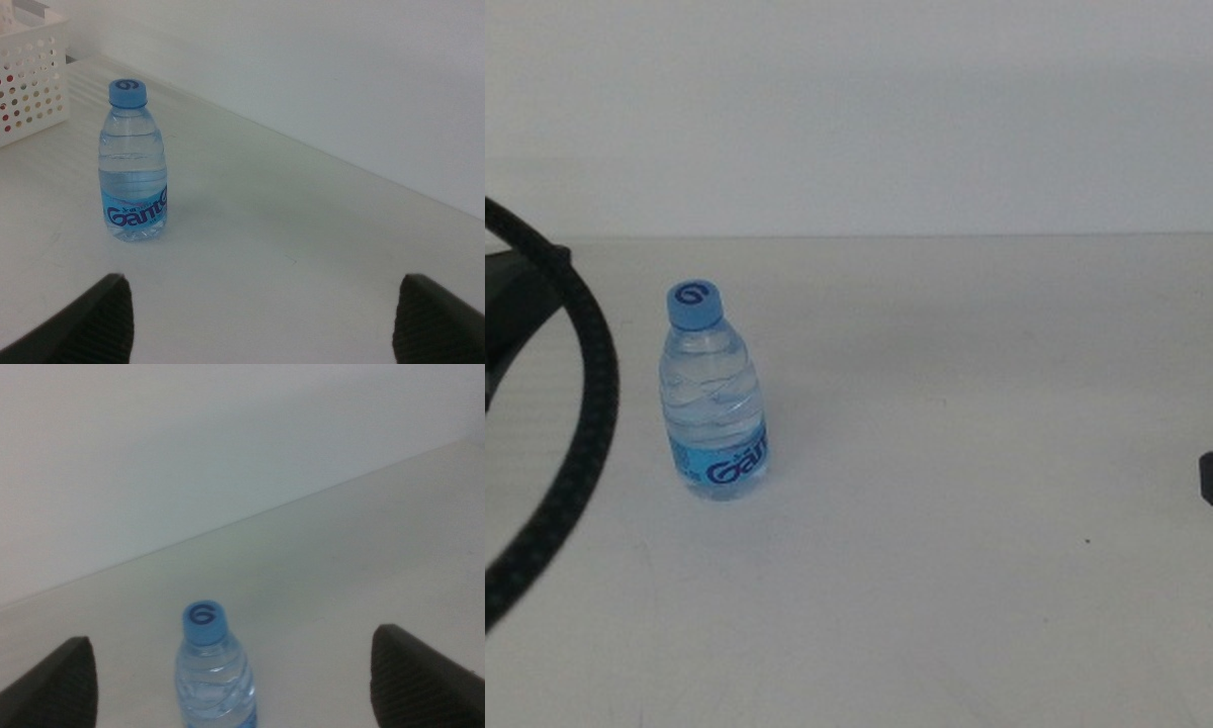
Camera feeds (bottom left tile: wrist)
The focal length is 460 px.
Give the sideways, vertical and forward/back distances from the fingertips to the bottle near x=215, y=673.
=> left: 9 millimetres, down: 131 millimetres, forward: 174 millimetres
